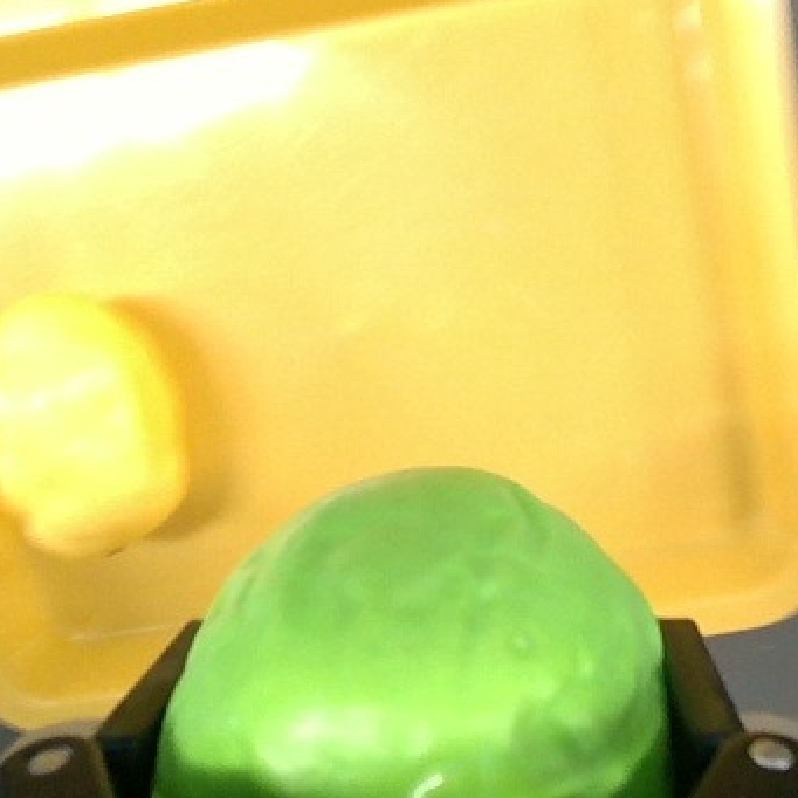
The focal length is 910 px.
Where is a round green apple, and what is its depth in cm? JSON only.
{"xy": [420, 686], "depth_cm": 11.0}
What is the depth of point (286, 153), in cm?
32.7
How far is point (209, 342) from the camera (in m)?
0.34
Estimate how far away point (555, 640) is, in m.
0.12
